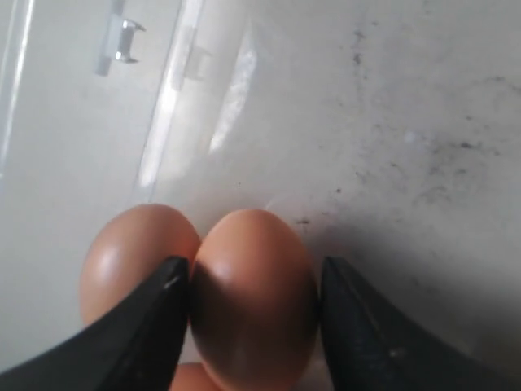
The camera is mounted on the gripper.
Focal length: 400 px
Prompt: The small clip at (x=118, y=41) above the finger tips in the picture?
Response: yes

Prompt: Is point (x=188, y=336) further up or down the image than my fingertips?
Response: down

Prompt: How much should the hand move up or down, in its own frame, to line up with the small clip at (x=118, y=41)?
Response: up: 0.066 meters

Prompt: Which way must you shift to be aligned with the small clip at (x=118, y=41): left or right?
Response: left

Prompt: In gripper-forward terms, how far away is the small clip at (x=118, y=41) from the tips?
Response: 0.093 meters

